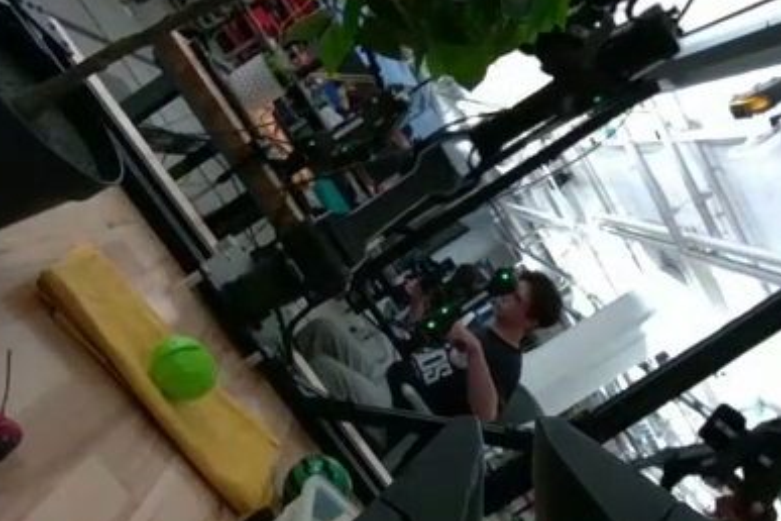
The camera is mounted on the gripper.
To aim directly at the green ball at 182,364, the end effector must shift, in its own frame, down.
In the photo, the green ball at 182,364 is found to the left of the gripper.
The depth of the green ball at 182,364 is 49.7 centimeters.
